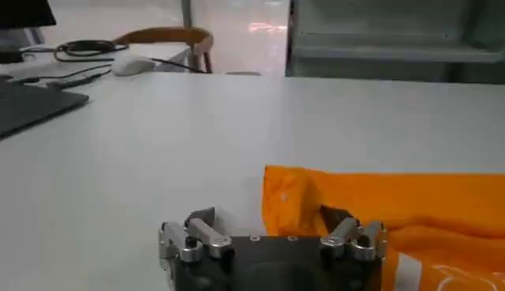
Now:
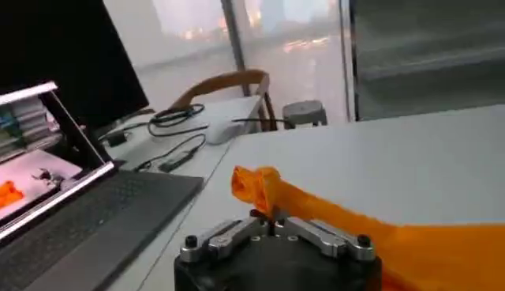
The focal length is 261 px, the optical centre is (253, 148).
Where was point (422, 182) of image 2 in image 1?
[291, 120]
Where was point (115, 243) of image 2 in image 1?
out of view
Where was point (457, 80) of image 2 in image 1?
[380, 77]
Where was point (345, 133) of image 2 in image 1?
[249, 81]
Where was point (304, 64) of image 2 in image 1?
[252, 35]
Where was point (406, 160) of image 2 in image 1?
[288, 105]
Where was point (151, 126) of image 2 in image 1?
[61, 52]
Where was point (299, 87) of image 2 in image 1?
[244, 57]
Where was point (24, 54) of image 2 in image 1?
out of view
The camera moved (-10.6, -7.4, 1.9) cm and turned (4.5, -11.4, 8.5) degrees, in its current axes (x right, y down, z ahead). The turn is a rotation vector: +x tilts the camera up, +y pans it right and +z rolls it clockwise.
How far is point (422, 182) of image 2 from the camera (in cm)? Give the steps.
Same point in image 1: (291, 120)
Lens distortion: small
With the camera's turn undone = (291, 120) rotated by (-4.5, 11.4, -8.5) degrees = (342, 130)
Parallax in x = 342 - 422 = -80 px
Pixels from centre = 342 - 253 = 89 px
Depth = (focal length · move right - pixels from centre · move ahead) / parallax = (261 · (-10.6) - 89 · 1.9) / (-80) = (-2766.6 - 169.1) / (-80) = -2935.7 / (-80) = 36.7 cm
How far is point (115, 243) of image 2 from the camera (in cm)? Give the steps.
Same point in image 1: out of view, so can't triangulate
Depth ≈ 37.3 cm
